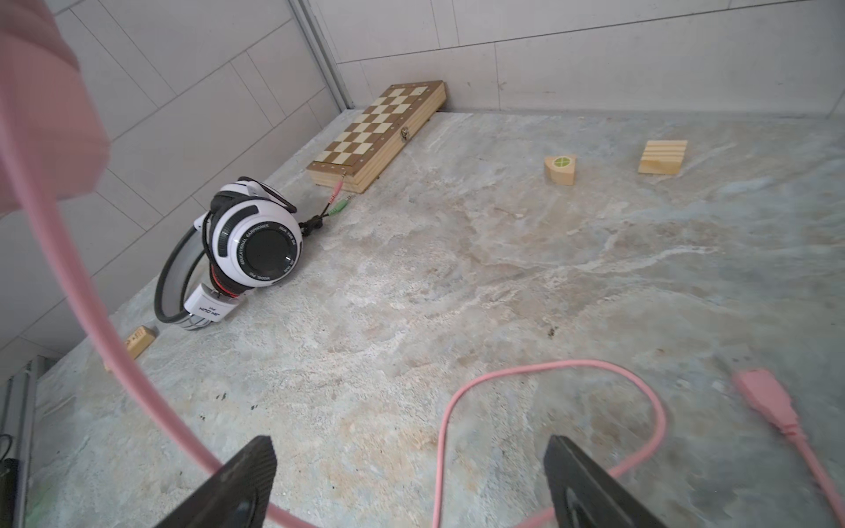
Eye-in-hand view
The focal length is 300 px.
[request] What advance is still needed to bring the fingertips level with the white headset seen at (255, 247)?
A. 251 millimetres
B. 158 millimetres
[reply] A
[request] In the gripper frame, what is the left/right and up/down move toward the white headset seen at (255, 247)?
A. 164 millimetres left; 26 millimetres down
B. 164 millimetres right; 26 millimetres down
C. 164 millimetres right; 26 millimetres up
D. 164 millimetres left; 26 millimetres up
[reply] A
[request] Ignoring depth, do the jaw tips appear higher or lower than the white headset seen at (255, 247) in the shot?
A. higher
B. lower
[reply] B
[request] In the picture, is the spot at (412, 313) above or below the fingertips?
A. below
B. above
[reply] B
